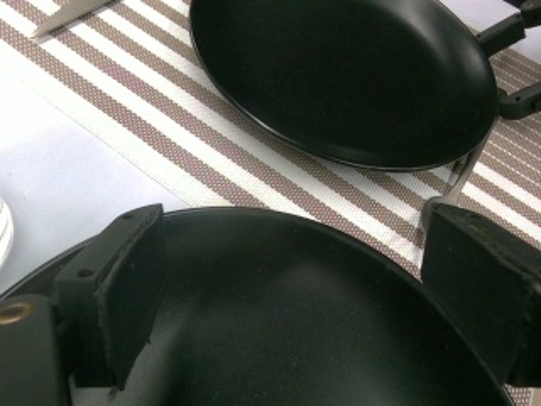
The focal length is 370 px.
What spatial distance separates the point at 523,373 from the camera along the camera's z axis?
0.07 metres

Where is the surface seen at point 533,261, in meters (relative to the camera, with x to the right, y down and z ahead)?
(0.050, 0.011, 0.071)

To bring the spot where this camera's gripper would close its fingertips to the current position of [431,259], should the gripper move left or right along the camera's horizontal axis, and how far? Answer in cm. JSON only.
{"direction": "right", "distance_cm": 3.6}

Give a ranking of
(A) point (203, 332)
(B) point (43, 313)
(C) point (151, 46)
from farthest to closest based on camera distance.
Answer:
(C) point (151, 46) > (A) point (203, 332) > (B) point (43, 313)

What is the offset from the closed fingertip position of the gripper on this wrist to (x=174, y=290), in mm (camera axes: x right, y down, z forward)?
(-44, 27, 32)

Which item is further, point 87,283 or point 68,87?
point 68,87

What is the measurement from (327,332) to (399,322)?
30mm

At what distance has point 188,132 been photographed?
21.2 cm

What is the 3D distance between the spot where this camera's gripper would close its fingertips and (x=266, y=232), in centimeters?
4.3

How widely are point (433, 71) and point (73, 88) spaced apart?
0.24m

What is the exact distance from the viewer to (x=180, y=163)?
0.20 metres

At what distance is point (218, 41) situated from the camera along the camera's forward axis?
0.23m

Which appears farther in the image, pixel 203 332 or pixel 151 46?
pixel 151 46

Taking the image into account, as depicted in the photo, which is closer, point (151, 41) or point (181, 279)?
point (181, 279)

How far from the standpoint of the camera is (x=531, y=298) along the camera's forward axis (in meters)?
0.07

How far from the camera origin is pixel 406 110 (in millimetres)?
249

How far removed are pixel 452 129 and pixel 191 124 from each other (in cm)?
16.3

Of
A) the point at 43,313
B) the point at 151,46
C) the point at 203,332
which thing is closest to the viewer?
the point at 43,313

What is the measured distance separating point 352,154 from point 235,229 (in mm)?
84

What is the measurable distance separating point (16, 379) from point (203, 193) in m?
0.15

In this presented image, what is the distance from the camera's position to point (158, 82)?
0.23 metres

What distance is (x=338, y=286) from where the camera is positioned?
0.515 feet

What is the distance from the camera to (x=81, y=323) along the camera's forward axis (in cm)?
6.3

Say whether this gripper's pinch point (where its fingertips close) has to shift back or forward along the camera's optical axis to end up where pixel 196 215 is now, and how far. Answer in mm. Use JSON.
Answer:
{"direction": "forward", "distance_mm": 36}

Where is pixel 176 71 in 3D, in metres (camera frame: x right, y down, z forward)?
(-0.060, -0.084, 0.233)

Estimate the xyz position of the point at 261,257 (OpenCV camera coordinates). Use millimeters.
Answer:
(-4, 23, 155)

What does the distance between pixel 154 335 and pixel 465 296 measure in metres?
0.11
